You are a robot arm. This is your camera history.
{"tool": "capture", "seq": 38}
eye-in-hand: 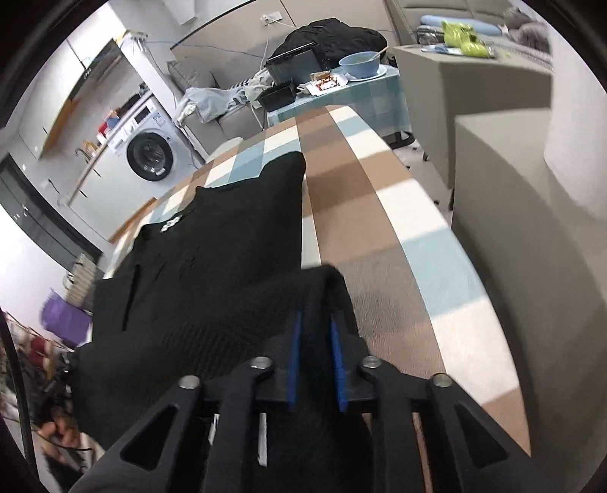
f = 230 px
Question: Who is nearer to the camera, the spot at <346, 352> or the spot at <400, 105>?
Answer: Between the spot at <400, 105> and the spot at <346, 352>, the nearer to the camera turns out to be the spot at <346, 352>.

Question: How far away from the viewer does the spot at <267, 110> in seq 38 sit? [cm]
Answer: The distance between the lens and the spot at <267, 110> in seq 38 is 103.0 cm.

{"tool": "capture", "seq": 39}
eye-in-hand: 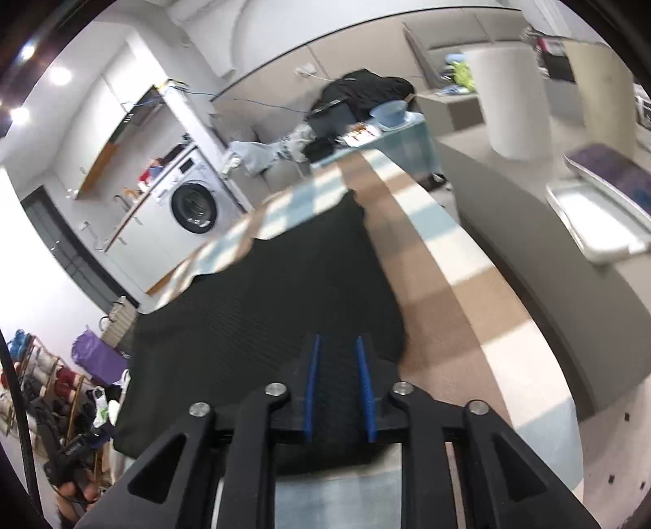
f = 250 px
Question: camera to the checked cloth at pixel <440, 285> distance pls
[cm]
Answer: Measured from the camera, the checked cloth at pixel <440, 285> is 22.0 cm away.

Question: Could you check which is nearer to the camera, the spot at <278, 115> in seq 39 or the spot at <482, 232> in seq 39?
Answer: Checking the spot at <278, 115> in seq 39 against the spot at <482, 232> in seq 39, the one with less depth is the spot at <482, 232> in seq 39.

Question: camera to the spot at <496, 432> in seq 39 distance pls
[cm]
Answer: The camera sees the spot at <496, 432> in seq 39 at a depth of 5.4 cm.

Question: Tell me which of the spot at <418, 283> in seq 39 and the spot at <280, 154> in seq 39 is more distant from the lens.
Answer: Of the spot at <418, 283> in seq 39 and the spot at <280, 154> in seq 39, the camera is farther from the spot at <280, 154> in seq 39.

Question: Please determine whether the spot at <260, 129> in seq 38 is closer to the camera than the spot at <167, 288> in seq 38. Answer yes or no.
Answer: No

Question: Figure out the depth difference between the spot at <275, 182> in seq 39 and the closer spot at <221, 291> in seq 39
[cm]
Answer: The offset in depth of the spot at <275, 182> in seq 39 relative to the spot at <221, 291> in seq 39 is 161.0 cm.

